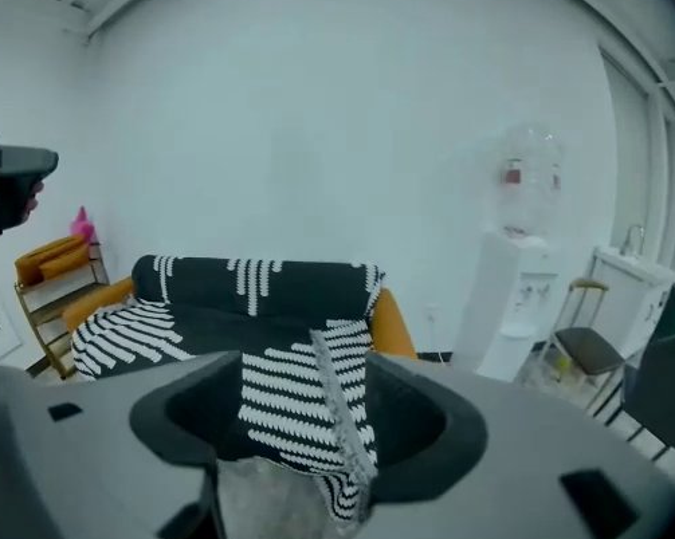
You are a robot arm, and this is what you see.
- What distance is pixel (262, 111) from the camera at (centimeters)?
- 73.1 centimeters
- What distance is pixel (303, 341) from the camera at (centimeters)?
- 83.4 centimeters
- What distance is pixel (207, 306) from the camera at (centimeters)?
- 98.3 centimeters
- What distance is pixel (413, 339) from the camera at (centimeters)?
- 115.4 centimeters
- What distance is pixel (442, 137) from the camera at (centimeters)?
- 76.3 centimeters
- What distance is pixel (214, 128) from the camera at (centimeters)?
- 75.0 centimeters
